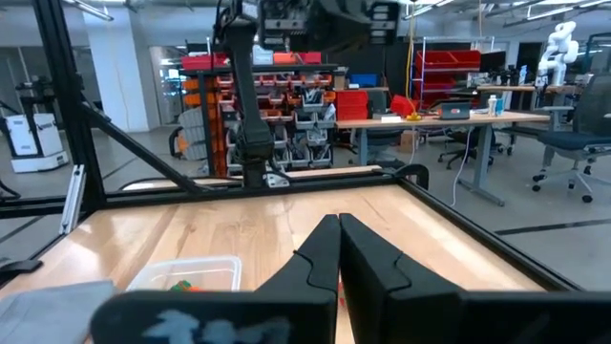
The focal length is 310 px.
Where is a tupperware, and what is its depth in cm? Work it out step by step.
Pixel: (186, 273)
Opposite edges: (138, 273), (241, 273)
Apparent span = 241 - 138 = 103 px
Physical span: about 12.6 cm
Depth = focal length * physical span / apparent span = 310 * 12.6 / 103 = 37.9 cm
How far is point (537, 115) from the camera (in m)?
3.148
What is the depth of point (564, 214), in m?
2.698
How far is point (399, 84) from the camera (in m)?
4.082
